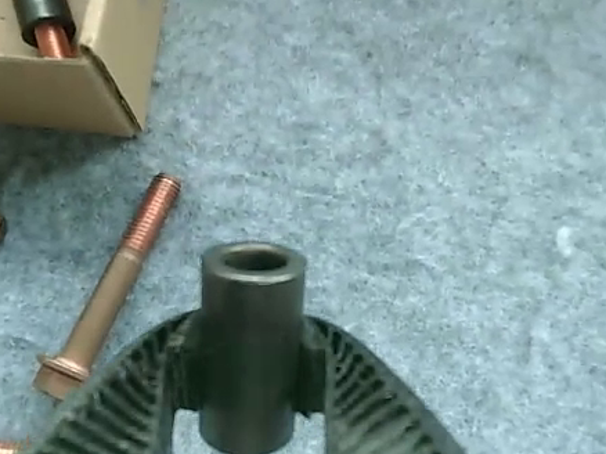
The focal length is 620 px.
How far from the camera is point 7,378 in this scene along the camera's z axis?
0.190 meters

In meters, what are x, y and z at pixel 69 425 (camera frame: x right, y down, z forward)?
(-0.033, 0.028, 0.089)

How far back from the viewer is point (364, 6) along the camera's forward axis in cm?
22.4

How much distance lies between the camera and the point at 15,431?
0.611 feet

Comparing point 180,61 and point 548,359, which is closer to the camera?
point 548,359

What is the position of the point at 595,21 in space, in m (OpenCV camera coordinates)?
(0.103, -0.072, 0.222)

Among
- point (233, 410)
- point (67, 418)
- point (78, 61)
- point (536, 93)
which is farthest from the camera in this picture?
point (536, 93)

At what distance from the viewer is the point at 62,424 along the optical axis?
0.290 feet

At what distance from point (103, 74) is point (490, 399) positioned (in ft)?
0.480

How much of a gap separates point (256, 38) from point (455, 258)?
10.3 centimetres

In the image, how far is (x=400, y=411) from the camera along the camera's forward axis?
97mm

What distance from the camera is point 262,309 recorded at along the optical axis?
0.346 ft

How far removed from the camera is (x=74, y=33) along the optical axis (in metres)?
0.217

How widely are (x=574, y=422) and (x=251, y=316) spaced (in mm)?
127

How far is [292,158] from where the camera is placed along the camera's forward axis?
0.209m

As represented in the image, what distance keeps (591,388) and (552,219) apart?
0.171 ft
